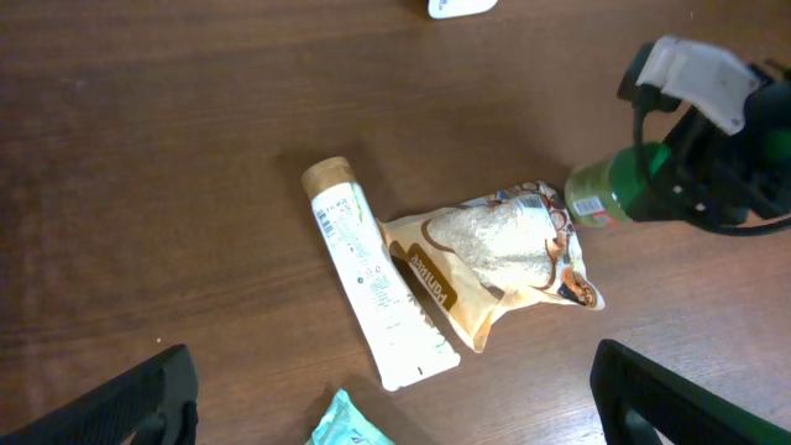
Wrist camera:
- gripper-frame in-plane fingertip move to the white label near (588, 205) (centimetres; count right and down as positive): (18.9, 8.5)
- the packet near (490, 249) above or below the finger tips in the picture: above
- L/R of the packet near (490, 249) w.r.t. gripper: right
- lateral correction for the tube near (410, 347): right
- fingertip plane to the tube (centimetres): 18.5
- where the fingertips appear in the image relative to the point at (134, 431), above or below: above
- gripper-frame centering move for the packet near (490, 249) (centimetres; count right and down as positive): (9.0, 12.0)
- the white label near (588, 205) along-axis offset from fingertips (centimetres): 29.0
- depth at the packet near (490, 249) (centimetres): 38.6
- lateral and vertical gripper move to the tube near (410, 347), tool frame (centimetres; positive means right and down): (1.2, 16.9)
